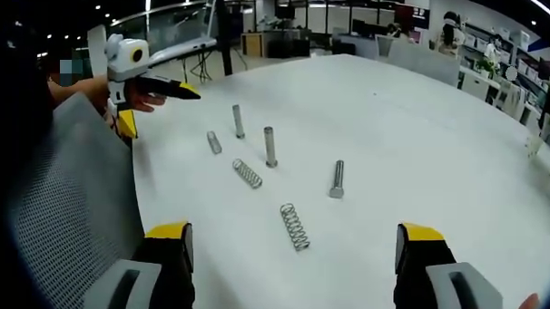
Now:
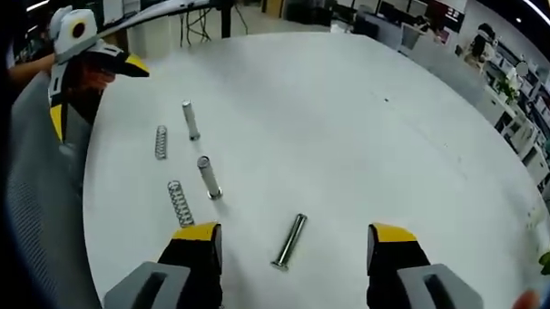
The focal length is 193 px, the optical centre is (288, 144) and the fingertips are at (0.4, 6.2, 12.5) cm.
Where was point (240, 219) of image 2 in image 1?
[295, 178]
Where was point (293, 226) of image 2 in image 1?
[337, 167]
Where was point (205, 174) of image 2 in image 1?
[269, 140]
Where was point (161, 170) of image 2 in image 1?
[219, 161]
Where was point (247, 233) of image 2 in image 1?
[302, 185]
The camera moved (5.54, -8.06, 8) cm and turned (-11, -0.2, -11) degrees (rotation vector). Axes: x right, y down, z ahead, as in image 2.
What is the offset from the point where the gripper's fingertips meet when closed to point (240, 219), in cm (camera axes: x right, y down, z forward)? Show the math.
Match in image 1: (295, 178)
Lens distortion: too large to triangulate
Depth by eye ≈ 17.5 cm
Right of the camera ≈ -4.7 cm
Down from the camera ≈ 7.4 cm
From the fingertips = (right, down, depth) − fingertips = (-4.7, 7.4, 17.5) − (0.4, 6.2, 12.5) = (-5.1, 1.2, 5.0) cm
Is that point where the fingertips would close? no
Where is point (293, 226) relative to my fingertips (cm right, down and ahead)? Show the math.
Match in image 1: (337, 167)
Lens distortion: small
With the camera's turn undone = (337, 167) rotated by (11, 0.2, 11) degrees = (336, 139)
Shift in y = 139 − 226 = -87 px
Pixels from centre = 139 − 144 = -5 px
Depth = (focal length × move down − pixels from centre × move ahead) / shift = (193 × (-8.06) − (-5) × 8) / (-87) = (-1555.58 − (-40)) / (-87) = -1515.58 / (-87) = 17.4 cm
Right of the camera ≈ 0.6 cm
Down from the camera ≈ 8.0 cm
From the fingertips = (right, down, depth) − fingertips = (0.6, 8.0, 17.4) − (0.4, 6.2, 12.5) = (0.2, 1.8, 4.9) cm
Is that point where the fingertips would close? no
